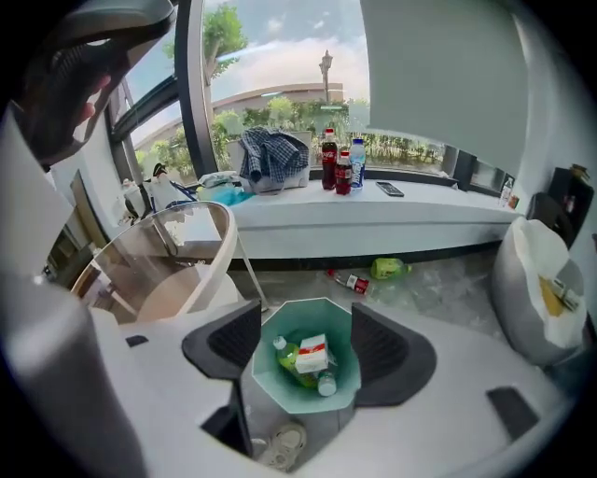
The scene depth at the checked shirt at (x=273, y=154) is 47.3 cm.
Depth-wise, point (x=196, y=172) exceeds the phone at (x=391, y=189) by 8.3 cm.
The offset in depth of point (x=367, y=290) relative to point (x=270, y=174) is 11.4 cm.
Of point (x=406, y=289) and point (x=358, y=173), the lower depth value goes to point (x=358, y=173).
From the viewpoint of this photo, point (x=328, y=239) is 58.5 cm away.
